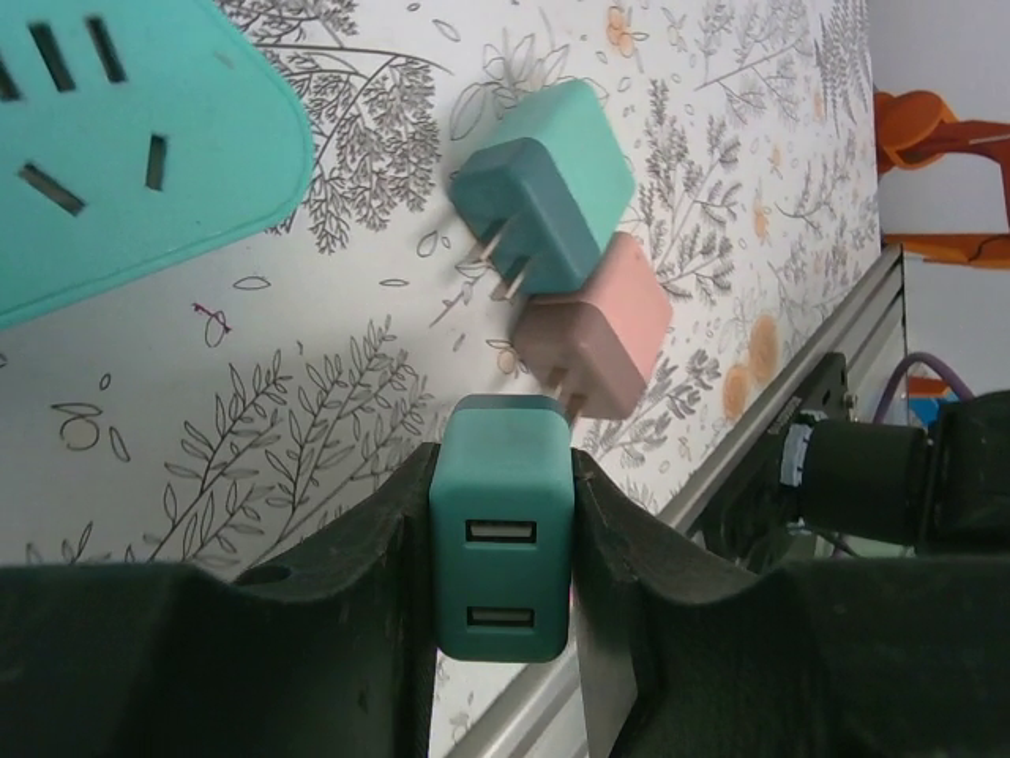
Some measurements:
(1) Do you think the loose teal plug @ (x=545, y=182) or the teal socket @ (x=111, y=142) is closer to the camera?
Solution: That's the teal socket.
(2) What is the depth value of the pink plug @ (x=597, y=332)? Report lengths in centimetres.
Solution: Looks like 17.5 cm.
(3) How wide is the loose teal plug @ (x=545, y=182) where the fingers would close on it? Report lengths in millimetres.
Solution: The loose teal plug @ (x=545, y=182): about 49 mm.
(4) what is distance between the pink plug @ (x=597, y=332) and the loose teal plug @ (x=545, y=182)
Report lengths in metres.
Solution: I get 0.044 m.
